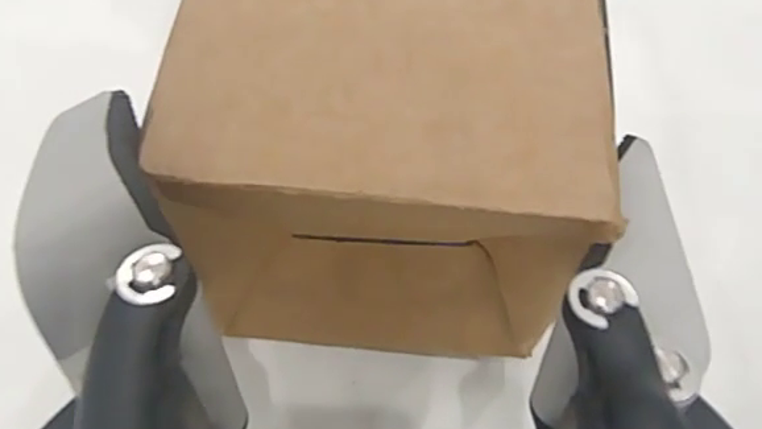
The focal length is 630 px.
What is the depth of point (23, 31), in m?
0.206
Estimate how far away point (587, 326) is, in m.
0.086
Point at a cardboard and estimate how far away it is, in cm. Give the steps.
Pixel: (377, 148)
Opposite edges: (154, 91), (613, 133)
Size in the image = √((613 - 154)² + (133 - 91)²) = 461 px
Actual size ≈ 7.9 cm
Depth = focal length × actual size / size in the image = 630 × 7.9 / 461 = 10.8 cm
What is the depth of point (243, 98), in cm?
10.6
